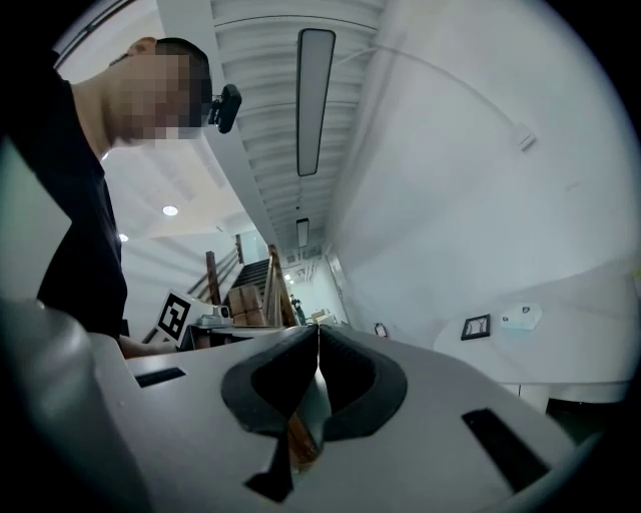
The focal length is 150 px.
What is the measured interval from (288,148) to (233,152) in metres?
0.592

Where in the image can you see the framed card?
[476,328]

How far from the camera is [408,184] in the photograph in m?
0.952

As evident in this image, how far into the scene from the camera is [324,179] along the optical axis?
6.683ft

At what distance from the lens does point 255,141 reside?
117.7cm

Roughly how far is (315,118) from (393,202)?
883mm

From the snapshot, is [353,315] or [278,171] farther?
[353,315]

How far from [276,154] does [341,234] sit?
1607 millimetres

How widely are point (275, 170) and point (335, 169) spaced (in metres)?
0.793

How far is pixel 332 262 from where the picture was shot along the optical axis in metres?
3.699

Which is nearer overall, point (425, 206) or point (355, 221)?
point (425, 206)

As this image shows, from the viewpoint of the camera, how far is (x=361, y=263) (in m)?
2.122

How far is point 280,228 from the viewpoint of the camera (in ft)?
9.744

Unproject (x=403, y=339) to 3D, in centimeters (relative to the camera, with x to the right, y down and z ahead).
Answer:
(94.0, 96.7, 148.8)

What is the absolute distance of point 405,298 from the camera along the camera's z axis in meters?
1.336

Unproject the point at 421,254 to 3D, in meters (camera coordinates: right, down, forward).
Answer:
(0.759, 0.000, 1.031)

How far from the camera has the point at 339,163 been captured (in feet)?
5.942

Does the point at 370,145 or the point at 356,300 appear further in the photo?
the point at 356,300
